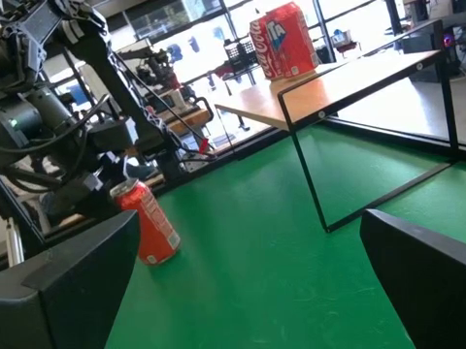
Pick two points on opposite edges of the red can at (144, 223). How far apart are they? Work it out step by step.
True size ~ 13.3 cm
Edge pixels: (119, 184), (167, 259)
Size in pixels = sqrt((167 - 119)**2 + (259 - 184)**2) = 89 px
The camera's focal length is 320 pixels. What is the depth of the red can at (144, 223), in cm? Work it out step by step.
Depth = focal length * true size / size in pixels = 320 * 13.3 / 89 = 47.8 cm
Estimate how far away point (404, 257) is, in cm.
8.5
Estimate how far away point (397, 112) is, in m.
2.481
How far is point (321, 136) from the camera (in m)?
0.703
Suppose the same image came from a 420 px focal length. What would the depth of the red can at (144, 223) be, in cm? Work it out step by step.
Depth = focal length * true size / size in pixels = 420 * 13.3 / 89 = 62.8 cm
